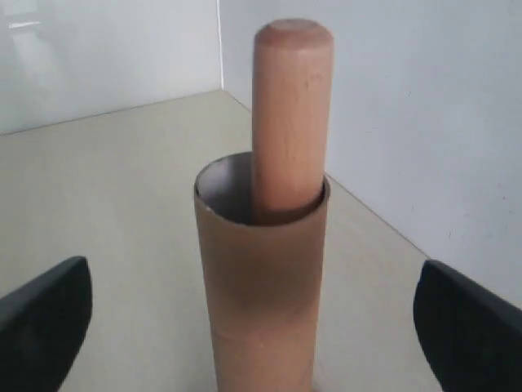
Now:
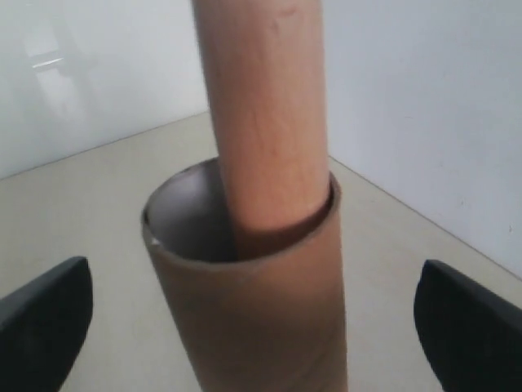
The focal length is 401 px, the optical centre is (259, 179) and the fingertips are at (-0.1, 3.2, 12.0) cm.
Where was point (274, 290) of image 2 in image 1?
[285, 248]
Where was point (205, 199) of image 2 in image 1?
[230, 183]
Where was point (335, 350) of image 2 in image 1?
[313, 300]
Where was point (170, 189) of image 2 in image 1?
[209, 172]
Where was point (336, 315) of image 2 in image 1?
[318, 274]
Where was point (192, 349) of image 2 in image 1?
[218, 286]
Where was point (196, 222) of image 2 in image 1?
[225, 199]
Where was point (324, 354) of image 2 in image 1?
[308, 300]
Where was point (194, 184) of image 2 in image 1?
[224, 171]
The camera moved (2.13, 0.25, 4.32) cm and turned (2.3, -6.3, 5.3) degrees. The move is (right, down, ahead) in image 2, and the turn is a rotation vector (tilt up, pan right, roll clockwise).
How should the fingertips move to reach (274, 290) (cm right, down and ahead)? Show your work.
Same point in image 1: (285, 248)
Lens distortion: small
With the camera's turn undone = (285, 248) rotated by (-2.3, 6.3, -5.3) degrees = (337, 261)
Parallax in x = 337 − 274 = 63 px
Pixels from centre = 337 − 259 = 78 px
Depth = (focal length × move right − pixels from centre × move ahead) ÷ parallax = (401 × 2.13 − 78 × 4.32) ÷ 63 = (854.13 − 336.96) ÷ 63 = 517.17 ÷ 63 = 8.2 cm
Right of the camera = (x − centre x) × depth ÷ focal length = (274 − 259) × 8.2 ÷ 401 = 0.3 cm
Down from the camera = (y − centre y) × depth ÷ focal length = (290 − 179) × 8.2 ÷ 401 = 2.3 cm
From the fingertips = (right, down, depth) − fingertips = (0.3, 2.3, 8.2) − (-0.1, 3.2, 12.0) = (0.4, -0.9, -3.8) cm
Between the fingers? no
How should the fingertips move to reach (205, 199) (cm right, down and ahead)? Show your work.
Same point in image 1: (230, 183)
Lens distortion: small
With the camera's turn undone = (230, 183) rotated by (-2.3, 6.3, -5.3) degrees = (275, 200)
Parallax in x = 275 − 205 = 70 px
Pixels from centre = 275 − 259 = 16 px
Depth = (focal length × move right − pixels from centre × move ahead) ÷ parallax = (401 × 2.13 − 16 × 4.32) ÷ 70 = (854.13 − 69.12) ÷ 70 = 785.01 ÷ 70 = 11.2 cm
Right of the camera = (x − centre x) × depth ÷ focal length = (205 − 259) × 11.2 ÷ 401 = -1.5 cm
Down from the camera = (y − centre y) × depth ÷ focal length = (199 − 179) × 11.2 ÷ 401 = 0.6 cm
From the fingertips = (right, down, depth) − fingertips = (-1.5, 0.6, 11.2) − (-0.1, 3.2, 12.0) = (-1.4, -2.6, -0.8) cm
Between the fingers? no
